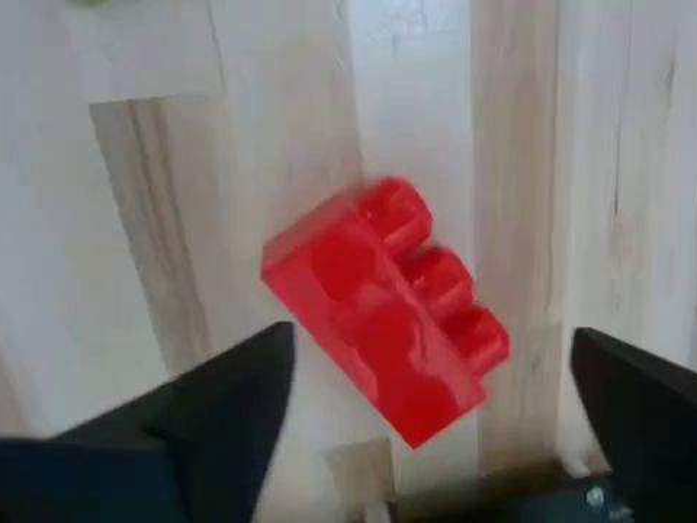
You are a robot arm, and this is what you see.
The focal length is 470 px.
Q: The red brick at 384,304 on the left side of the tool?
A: Yes
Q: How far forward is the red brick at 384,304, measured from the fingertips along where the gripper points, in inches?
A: 1.9 in forward.
